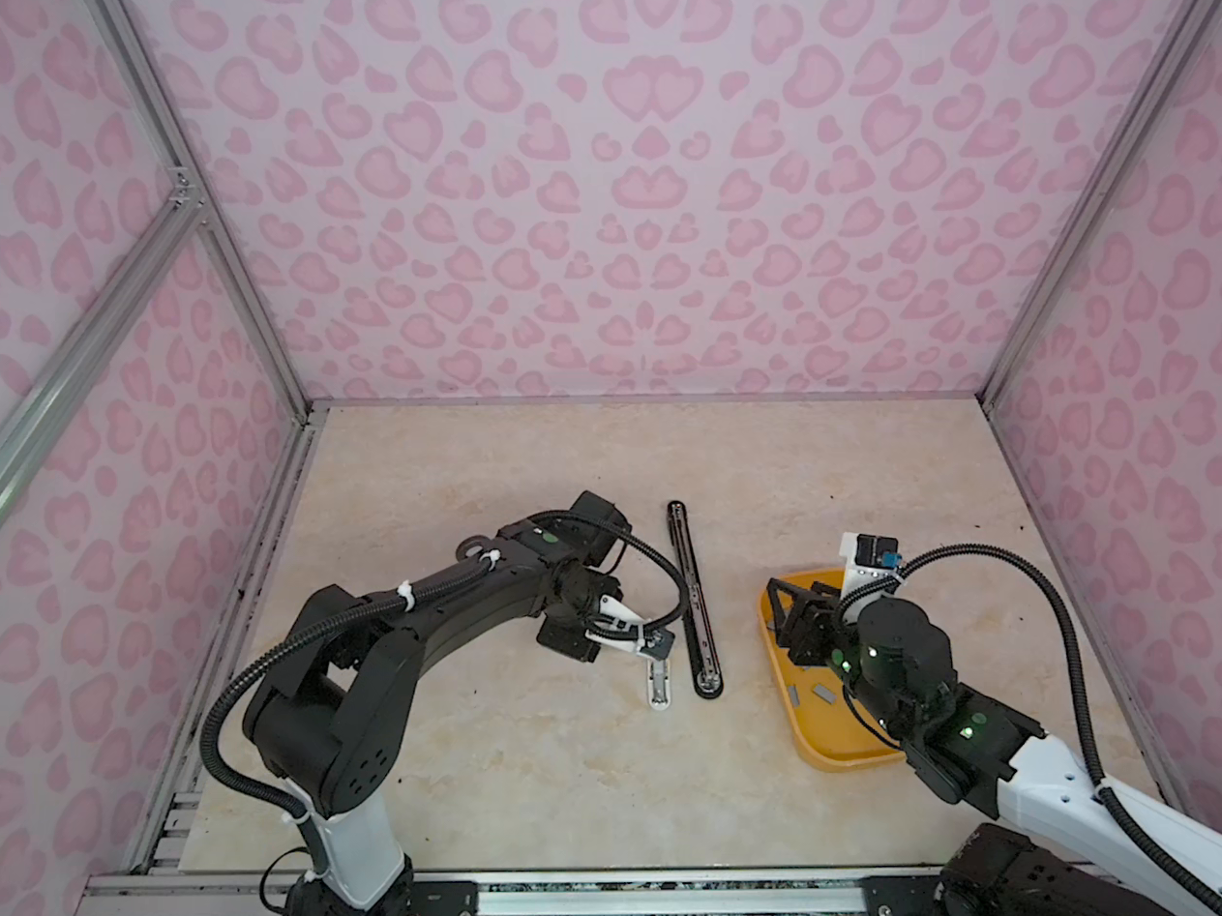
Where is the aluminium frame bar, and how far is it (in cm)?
(176, 209), 91.1 cm
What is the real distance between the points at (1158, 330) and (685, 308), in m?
0.62
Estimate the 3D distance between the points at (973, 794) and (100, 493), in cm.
91.9
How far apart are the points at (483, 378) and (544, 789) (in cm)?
67.5
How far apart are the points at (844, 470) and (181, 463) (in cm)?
95.1
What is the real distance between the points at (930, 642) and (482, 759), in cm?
53.5
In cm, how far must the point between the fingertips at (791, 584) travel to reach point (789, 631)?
9.2
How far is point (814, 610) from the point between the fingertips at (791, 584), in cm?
11.0
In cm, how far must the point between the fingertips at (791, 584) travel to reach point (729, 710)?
20.1
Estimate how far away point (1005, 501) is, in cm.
110.6
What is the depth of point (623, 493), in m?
1.11
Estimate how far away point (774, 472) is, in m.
1.14
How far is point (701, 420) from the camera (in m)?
1.21
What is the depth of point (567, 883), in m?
0.78
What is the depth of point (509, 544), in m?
0.66
